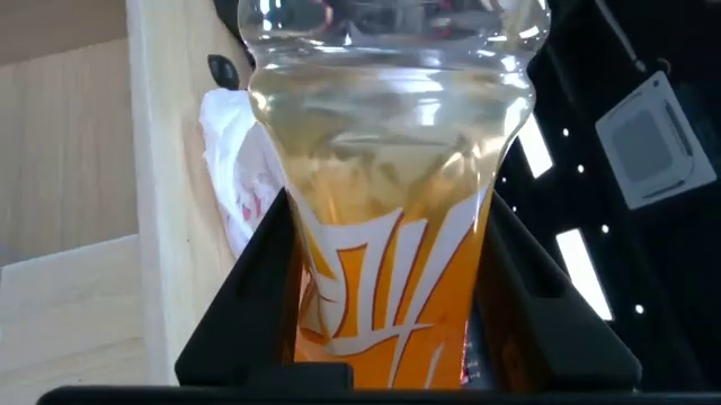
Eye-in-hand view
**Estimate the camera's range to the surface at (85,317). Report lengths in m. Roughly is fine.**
roughly 0.33 m

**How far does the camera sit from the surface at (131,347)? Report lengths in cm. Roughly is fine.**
roughly 32 cm

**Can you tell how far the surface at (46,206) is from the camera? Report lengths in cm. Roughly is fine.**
roughly 88 cm

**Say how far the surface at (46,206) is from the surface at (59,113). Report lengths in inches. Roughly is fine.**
roughly 10 in

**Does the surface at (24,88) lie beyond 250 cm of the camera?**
no

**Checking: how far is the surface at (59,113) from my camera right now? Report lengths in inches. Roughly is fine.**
roughly 38 in

